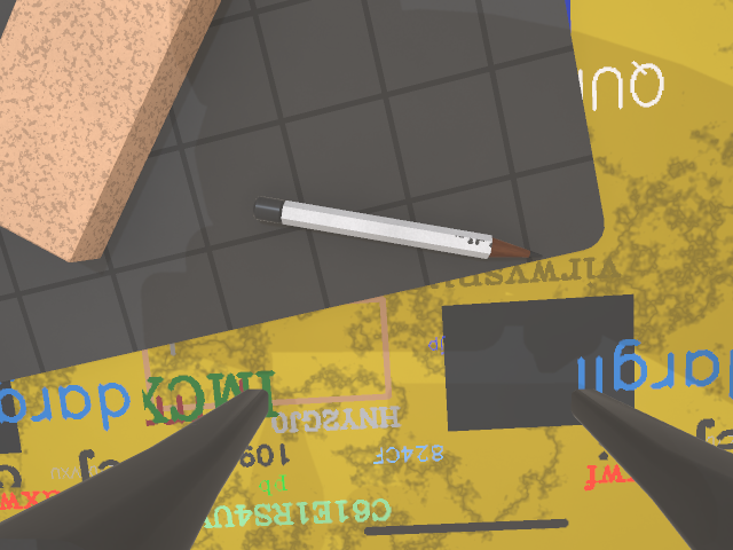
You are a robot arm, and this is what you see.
The surface at (178, 297) appears at a camera distance of 19.4 centimeters.
The distance between the lens and the box at (86, 110) is 16.6 centimeters.
Depth comparison of the surface at (559, 374) and the surface at (123, 134): the farther is the surface at (559, 374).
The pencil at (386, 229) is at a depth of 17.9 centimeters.
The distance from the camera to the surface at (403, 104) is 18.2 centimeters.
The surface at (220, 224) sits 19.0 centimeters from the camera.
The estimated distance from the pencil at (386, 229) to the box at (86, 110) is 11.2 centimeters.
